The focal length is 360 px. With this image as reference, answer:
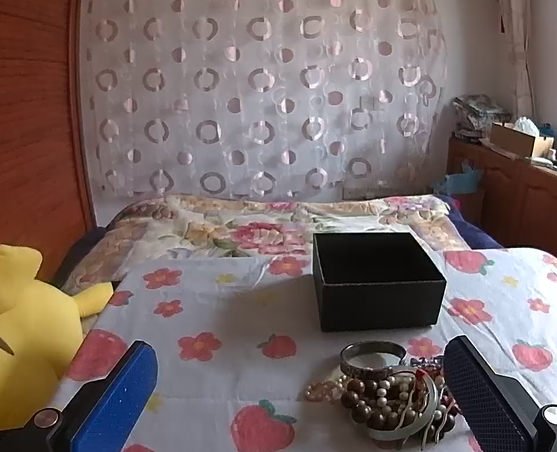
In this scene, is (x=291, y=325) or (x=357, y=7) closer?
(x=291, y=325)

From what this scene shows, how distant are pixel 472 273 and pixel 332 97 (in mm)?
1852

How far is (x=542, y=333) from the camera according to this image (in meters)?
0.311

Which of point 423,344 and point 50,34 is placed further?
point 50,34

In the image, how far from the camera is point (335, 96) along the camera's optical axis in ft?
6.841

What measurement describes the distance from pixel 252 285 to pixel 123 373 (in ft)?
1.161

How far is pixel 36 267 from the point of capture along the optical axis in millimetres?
555

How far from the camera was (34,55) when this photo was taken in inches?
31.49

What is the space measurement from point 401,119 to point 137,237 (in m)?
1.762

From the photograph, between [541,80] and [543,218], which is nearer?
[543,218]

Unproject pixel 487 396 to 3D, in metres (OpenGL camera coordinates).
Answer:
(0.054, -0.044, -0.073)

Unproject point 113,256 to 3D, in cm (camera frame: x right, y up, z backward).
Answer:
(-51.0, -9.0, -101.0)

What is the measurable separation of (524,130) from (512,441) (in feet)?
6.706

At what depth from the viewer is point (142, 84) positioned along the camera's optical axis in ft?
6.424

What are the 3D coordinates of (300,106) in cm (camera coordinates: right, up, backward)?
(12.8, 73.4, -210.0)

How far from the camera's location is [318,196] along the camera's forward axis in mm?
2319

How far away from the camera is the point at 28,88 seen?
2.614ft

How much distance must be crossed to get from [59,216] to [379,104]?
188.4 centimetres

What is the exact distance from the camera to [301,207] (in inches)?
60.07

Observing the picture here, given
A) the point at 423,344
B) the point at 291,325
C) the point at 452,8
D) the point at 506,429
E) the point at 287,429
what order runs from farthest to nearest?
1. the point at 452,8
2. the point at 291,325
3. the point at 423,344
4. the point at 287,429
5. the point at 506,429

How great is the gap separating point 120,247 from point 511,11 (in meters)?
2.495

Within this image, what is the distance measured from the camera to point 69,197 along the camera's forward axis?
111.7 centimetres

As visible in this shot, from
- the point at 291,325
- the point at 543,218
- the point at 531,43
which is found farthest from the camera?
the point at 531,43
